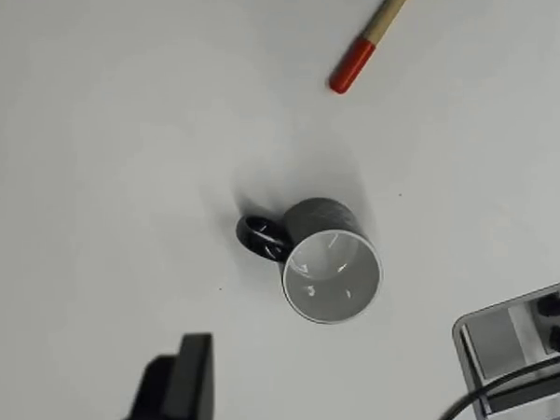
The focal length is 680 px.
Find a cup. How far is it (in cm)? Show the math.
Location: (333, 254)
Edges: (285, 213), (362, 310)
Size in the image = sqrt((362 - 285)^2 + (310 - 213)^2) = 124 px
Real size ≈ 11.4 cm
Depth = focal length * real size / size in the image = 680 * 11.4 / 124 = 62.5 cm
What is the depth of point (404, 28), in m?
0.581
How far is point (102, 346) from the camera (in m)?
0.680
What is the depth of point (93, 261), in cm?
64.8
